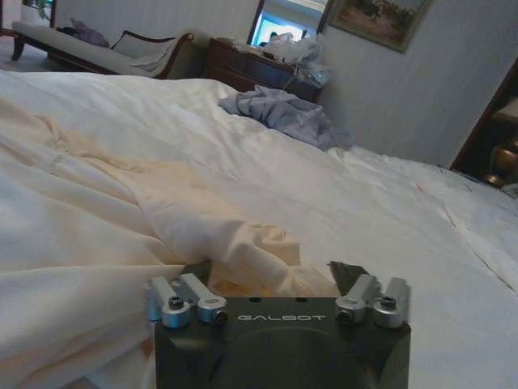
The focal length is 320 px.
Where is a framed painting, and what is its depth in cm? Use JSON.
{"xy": [385, 22], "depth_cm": 310.5}
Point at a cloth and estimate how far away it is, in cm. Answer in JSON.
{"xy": [279, 109], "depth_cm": 110.4}
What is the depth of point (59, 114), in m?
0.51
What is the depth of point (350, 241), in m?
0.45
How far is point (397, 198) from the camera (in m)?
0.75
